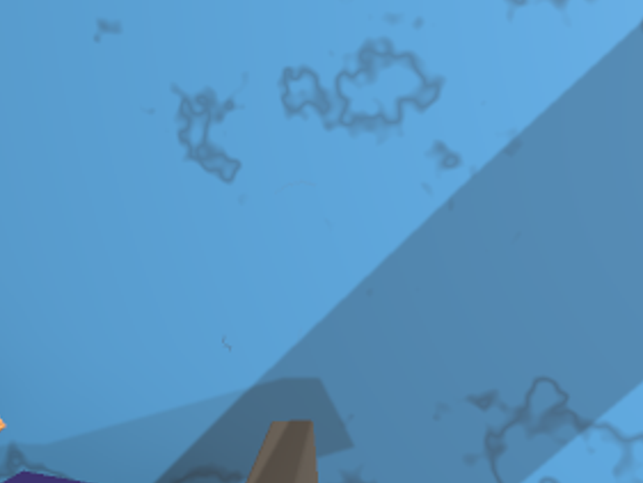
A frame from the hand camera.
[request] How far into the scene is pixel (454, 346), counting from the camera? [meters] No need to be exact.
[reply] It's about 0.18 m away.
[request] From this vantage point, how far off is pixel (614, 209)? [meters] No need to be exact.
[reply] About 0.16 m from the camera.
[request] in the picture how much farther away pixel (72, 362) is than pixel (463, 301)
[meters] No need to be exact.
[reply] About 0.05 m further away.
